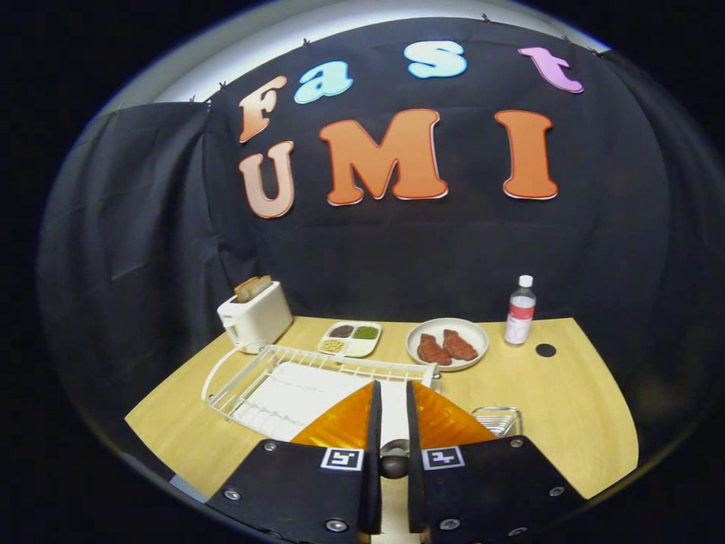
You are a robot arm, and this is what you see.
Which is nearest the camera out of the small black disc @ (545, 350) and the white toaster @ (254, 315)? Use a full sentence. Between the small black disc @ (545, 350) and the white toaster @ (254, 315), the one closer to the camera is the small black disc.
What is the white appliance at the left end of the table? It is a toaster with slices of bread sticking out of the top.
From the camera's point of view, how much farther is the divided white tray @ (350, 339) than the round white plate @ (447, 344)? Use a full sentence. Along the optical axis, the divided white tray @ (350, 339) is offset behind the round white plate @ (447, 344) by 90 millimeters.
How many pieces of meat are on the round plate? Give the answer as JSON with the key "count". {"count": 2}
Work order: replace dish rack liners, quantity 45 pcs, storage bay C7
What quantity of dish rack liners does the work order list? The work order lists 45 pcs of dish rack liners.
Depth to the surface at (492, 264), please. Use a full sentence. Measured from the camera, the surface at (492, 264) is 602 millimeters away.
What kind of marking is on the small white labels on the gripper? They have black-and-white square patterns, like fiducial markers.
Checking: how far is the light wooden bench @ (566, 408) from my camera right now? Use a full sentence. Seen from the camera, the light wooden bench @ (566, 408) lies at a depth of 258 millimeters.
